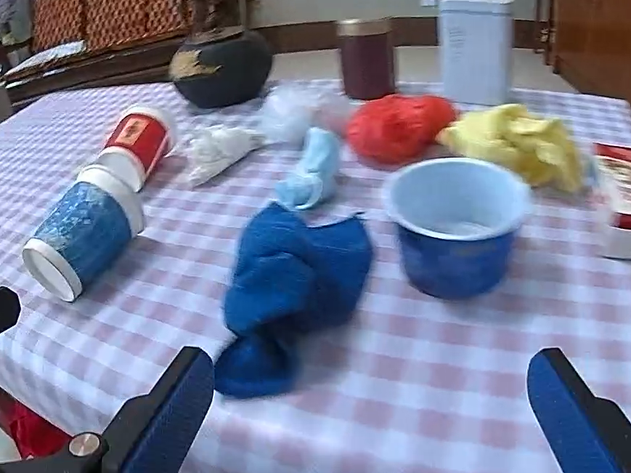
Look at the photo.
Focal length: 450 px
The photo shows the blue rag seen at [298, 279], relative to the blue bowl seen at [459, 213], on the left.
toward the blue rag, the camera-relative depth direction for the blue cloth seen at [310, 184]: closer
In the frame, the blue bowl seen at [459, 213] relative to the blue cloth seen at [310, 184] is on the right.
Toward the blue cloth seen at [310, 184], the blue rag must move in the image in this vertical direction: up.
